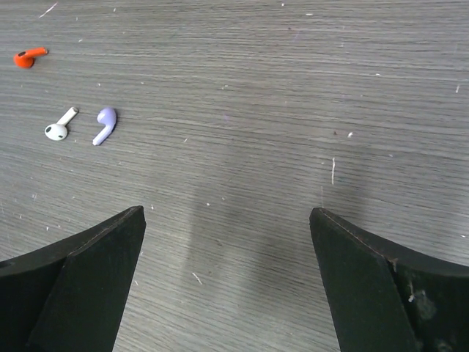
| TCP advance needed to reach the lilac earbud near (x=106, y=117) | 10.1cm. |
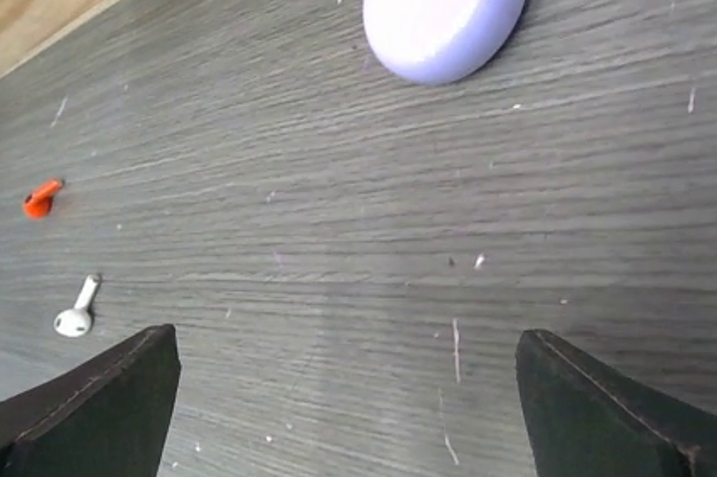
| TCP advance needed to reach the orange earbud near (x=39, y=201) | 18.7cm. |
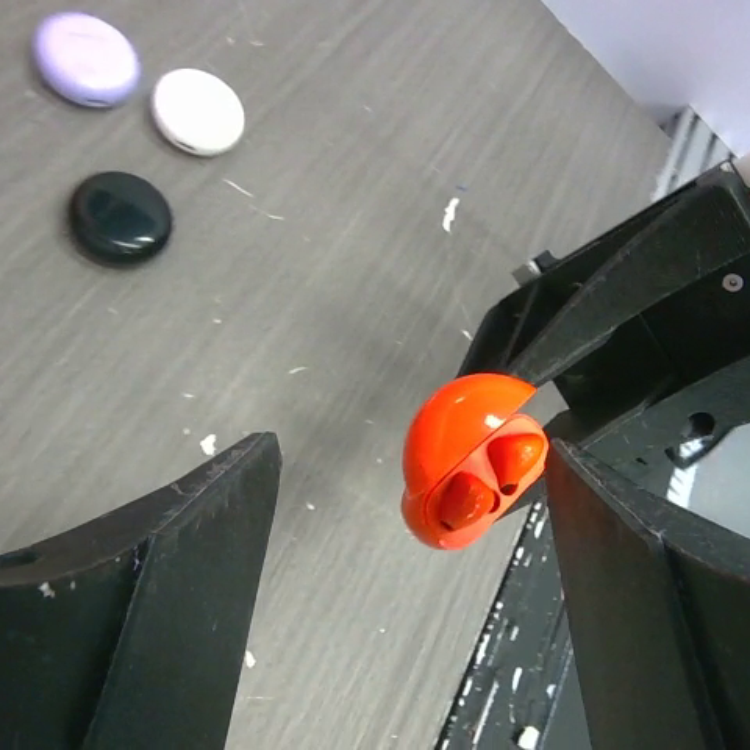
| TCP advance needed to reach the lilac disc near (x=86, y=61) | 24.2cm. |
